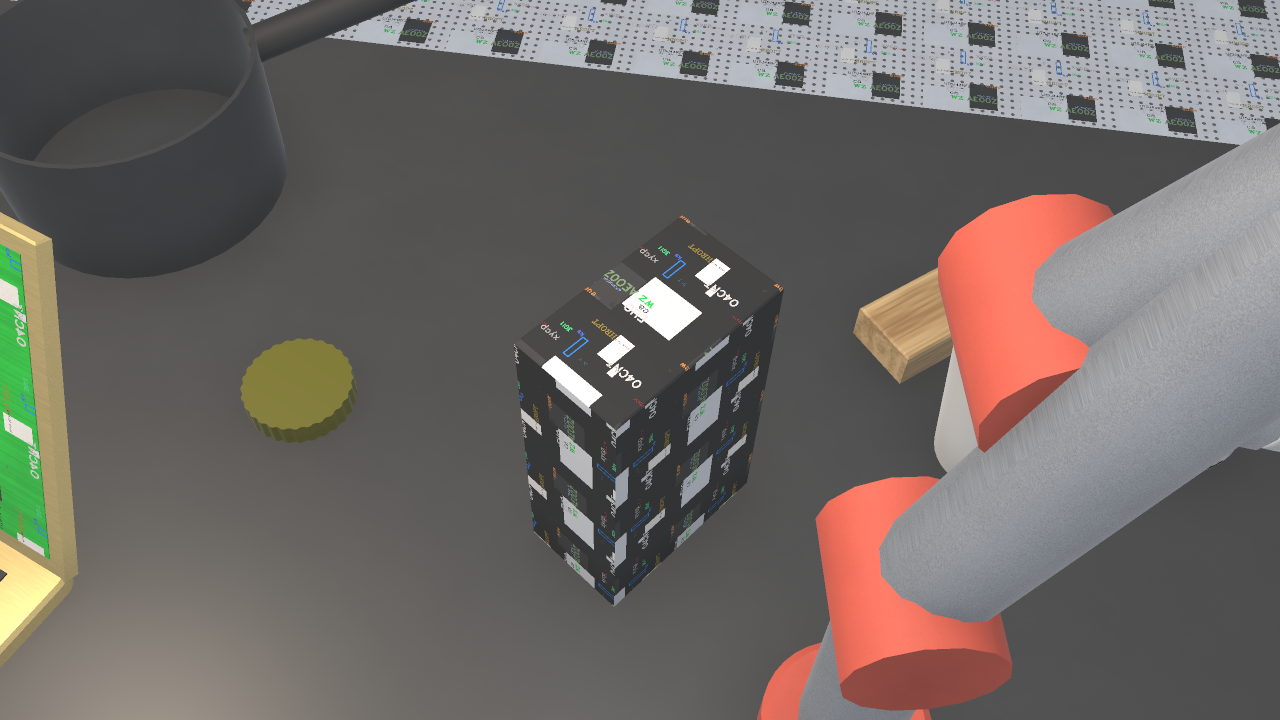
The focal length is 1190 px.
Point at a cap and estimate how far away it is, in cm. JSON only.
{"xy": [299, 390], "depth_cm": 65.6}
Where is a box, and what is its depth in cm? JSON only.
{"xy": [645, 403], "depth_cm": 47.2}
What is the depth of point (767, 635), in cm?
59.4
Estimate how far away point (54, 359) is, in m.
0.519
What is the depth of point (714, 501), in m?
0.620
